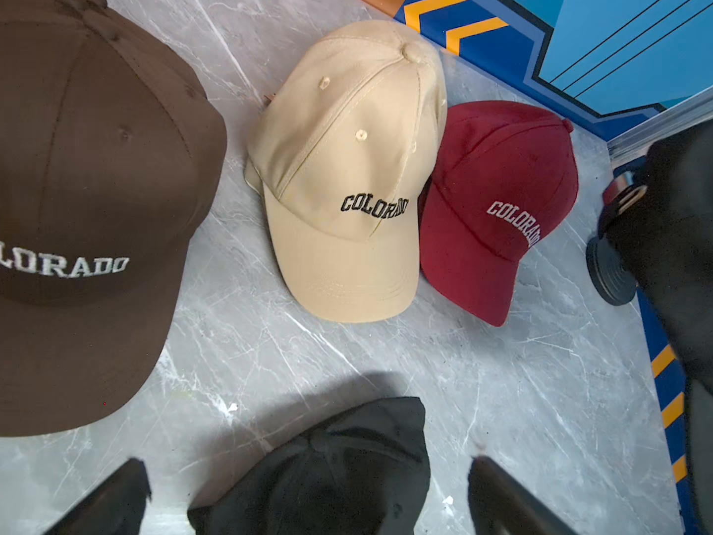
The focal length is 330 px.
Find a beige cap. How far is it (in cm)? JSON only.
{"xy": [349, 130], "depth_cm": 25.7}
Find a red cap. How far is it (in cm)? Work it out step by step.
Pixel: (504, 188)
Endpoints: (471, 313), (525, 105)
Size in the image = √((525 - 471)² + (313 - 105)²) = 215 px
Actual size ≈ 23.2 cm
Distance = focal length × actual size / size in the image = 330 × 23.2 / 215 = 35.6 cm
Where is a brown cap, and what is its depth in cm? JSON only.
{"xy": [41, 130], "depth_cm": 15.1}
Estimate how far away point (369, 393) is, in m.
0.339
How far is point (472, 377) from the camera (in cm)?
40.1
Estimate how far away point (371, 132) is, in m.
0.258
